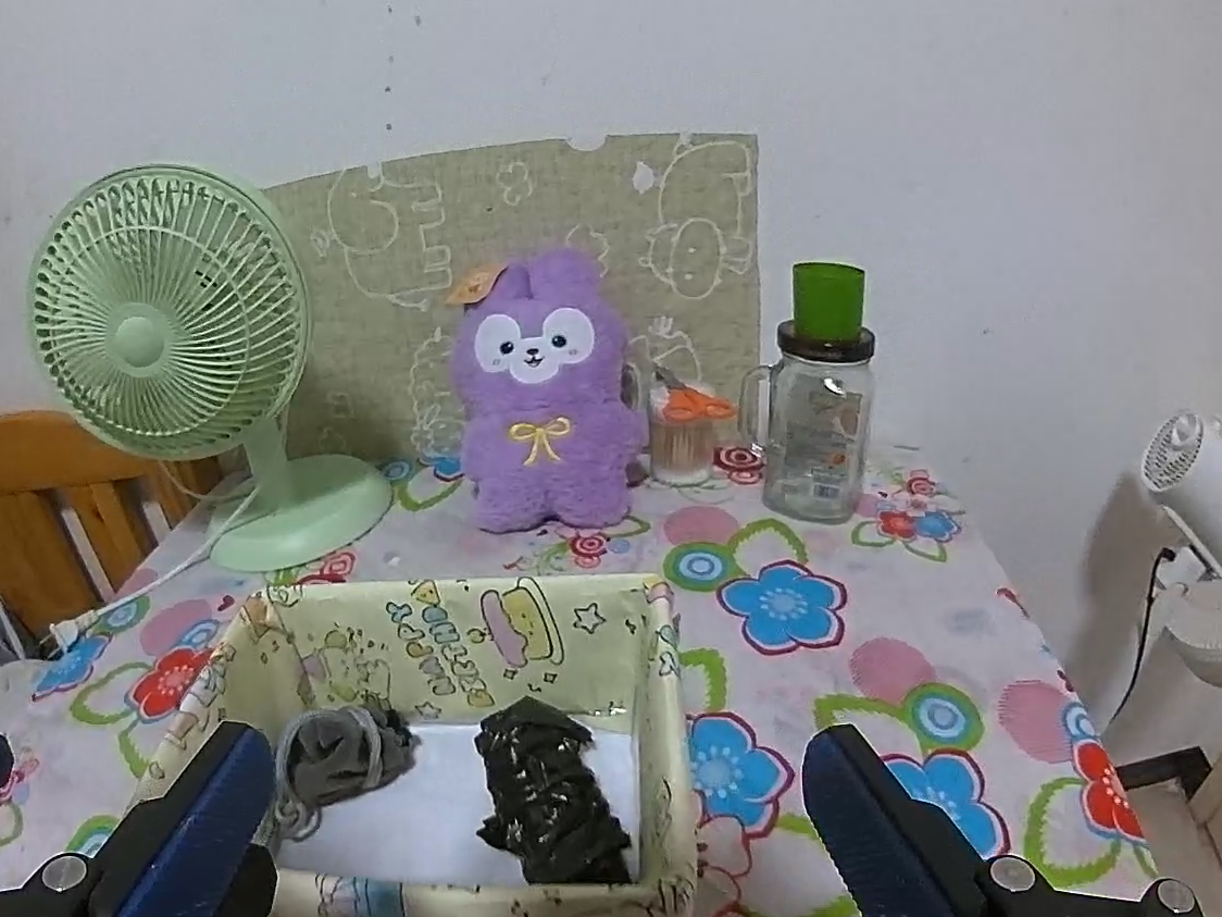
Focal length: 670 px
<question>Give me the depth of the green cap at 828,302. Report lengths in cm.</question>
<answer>39.7</answer>
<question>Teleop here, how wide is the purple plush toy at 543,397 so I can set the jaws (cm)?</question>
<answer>12.3</answer>
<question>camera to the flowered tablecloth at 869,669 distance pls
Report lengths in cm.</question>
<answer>34.5</answer>
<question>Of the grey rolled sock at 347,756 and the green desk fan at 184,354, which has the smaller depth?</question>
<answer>grey rolled sock</answer>
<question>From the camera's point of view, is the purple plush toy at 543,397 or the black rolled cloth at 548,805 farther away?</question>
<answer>purple plush toy</answer>
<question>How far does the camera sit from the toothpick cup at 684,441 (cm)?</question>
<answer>52.1</answer>
